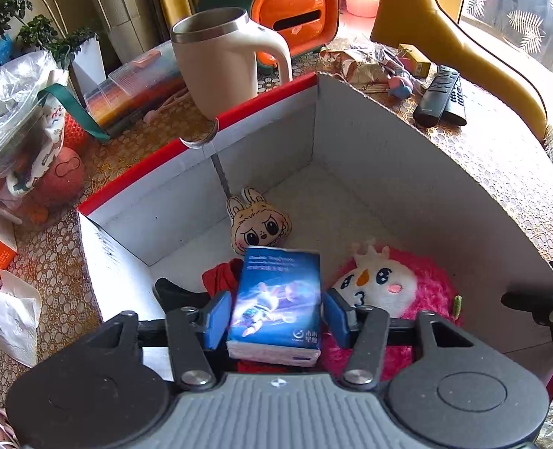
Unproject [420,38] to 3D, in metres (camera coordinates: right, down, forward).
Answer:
(0.423, -0.554, 0.601)

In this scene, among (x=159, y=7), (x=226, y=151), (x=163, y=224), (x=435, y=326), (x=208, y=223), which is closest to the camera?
(x=435, y=326)

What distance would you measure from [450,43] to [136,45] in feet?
5.014

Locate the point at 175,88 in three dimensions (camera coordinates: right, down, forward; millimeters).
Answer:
(-156, -209, 371)

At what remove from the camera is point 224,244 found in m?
0.247

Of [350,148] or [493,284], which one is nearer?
[493,284]

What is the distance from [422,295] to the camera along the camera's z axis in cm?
13.7

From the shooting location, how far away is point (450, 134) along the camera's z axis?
12.05 inches

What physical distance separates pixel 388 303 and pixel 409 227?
3.82 inches

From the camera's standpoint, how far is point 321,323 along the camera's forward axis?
130mm

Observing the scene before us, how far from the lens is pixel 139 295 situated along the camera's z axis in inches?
7.06

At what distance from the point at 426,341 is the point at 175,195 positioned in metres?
0.186

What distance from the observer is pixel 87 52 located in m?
1.002

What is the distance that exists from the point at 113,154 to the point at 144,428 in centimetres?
38.5

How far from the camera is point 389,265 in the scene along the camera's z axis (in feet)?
0.530

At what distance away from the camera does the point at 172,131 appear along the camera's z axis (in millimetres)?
342

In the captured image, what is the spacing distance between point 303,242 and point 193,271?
10.1 cm

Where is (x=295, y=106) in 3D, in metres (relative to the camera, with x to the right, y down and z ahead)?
(0.014, -0.090, 0.199)

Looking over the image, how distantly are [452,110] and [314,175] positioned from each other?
23.7 cm

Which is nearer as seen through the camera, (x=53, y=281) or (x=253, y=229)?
(x=253, y=229)

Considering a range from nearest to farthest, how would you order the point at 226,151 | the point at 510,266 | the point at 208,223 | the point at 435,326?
1. the point at 435,326
2. the point at 510,266
3. the point at 226,151
4. the point at 208,223

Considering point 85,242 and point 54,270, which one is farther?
point 54,270

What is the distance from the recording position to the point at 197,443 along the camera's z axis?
1.49 inches
